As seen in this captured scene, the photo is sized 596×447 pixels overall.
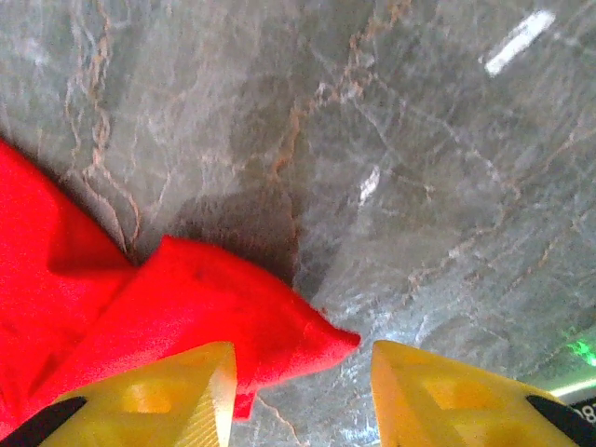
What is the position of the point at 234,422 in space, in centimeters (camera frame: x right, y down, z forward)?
(-3.5, 10.6, 18.9)

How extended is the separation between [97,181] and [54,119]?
0.061 ft

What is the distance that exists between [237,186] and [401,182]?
0.042m

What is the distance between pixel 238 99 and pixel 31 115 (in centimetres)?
5.5

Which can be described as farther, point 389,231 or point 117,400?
point 389,231

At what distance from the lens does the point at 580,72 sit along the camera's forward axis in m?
0.069

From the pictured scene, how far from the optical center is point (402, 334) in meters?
0.125

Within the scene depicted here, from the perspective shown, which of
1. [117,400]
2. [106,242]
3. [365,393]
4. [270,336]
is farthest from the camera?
[365,393]

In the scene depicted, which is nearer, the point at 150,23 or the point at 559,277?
the point at 150,23

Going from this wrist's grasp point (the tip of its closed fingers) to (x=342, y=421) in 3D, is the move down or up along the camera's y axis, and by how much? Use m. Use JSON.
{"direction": "down", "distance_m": 0.060}

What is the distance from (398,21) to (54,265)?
11.1cm

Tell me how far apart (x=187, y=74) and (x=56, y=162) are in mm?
50

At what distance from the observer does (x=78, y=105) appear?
88mm

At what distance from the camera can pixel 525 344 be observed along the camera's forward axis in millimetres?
120

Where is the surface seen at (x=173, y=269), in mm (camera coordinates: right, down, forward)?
(-34, 13, 97)

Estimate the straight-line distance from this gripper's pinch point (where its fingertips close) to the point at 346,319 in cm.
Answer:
3.4

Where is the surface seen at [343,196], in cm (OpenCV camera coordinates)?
(1.1, -0.6, 9.4)

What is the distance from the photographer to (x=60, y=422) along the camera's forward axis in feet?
0.188

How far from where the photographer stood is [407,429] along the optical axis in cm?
6.5

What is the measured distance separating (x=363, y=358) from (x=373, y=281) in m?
0.042

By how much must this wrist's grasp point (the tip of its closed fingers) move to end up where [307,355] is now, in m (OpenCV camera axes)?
(0.001, -0.003, -0.007)

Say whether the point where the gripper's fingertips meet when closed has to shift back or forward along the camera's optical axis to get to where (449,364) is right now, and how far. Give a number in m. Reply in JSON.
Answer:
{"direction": "back", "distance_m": 0.018}

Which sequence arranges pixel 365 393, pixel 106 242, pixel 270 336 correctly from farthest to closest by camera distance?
1. pixel 365 393
2. pixel 106 242
3. pixel 270 336

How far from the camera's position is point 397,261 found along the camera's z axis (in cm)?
10.5

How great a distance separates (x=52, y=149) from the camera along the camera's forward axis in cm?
9.7

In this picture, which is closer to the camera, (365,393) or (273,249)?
(273,249)

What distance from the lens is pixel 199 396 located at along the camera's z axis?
6.5 cm
